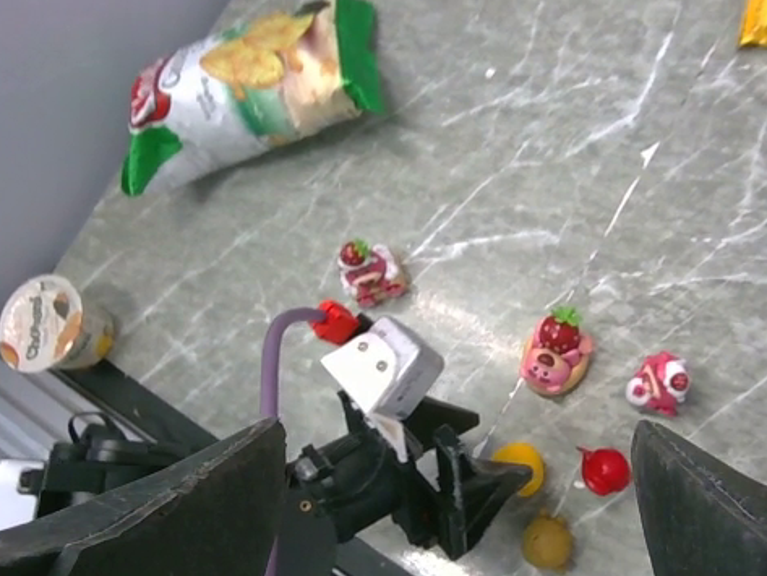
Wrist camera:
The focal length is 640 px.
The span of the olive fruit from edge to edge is 41 mm.
